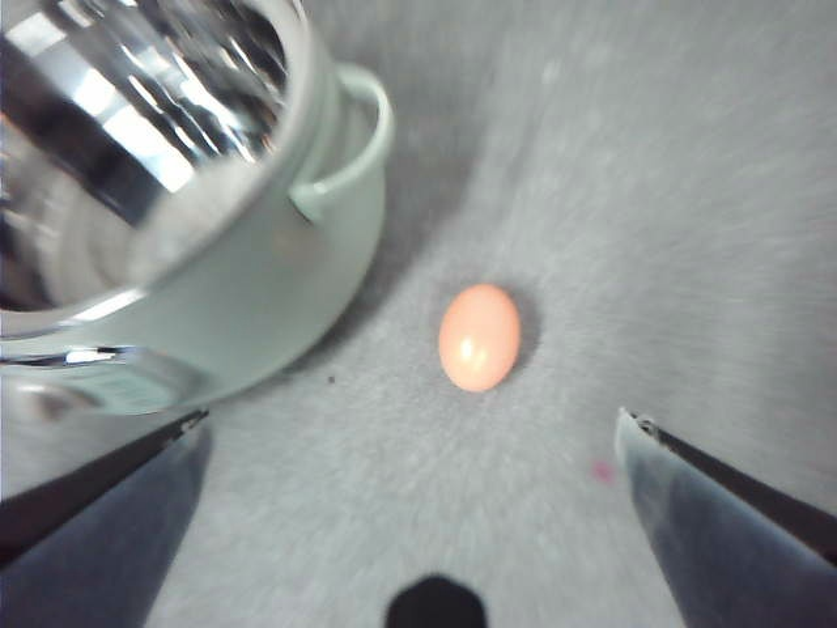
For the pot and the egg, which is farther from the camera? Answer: the pot
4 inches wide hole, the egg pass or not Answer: yes
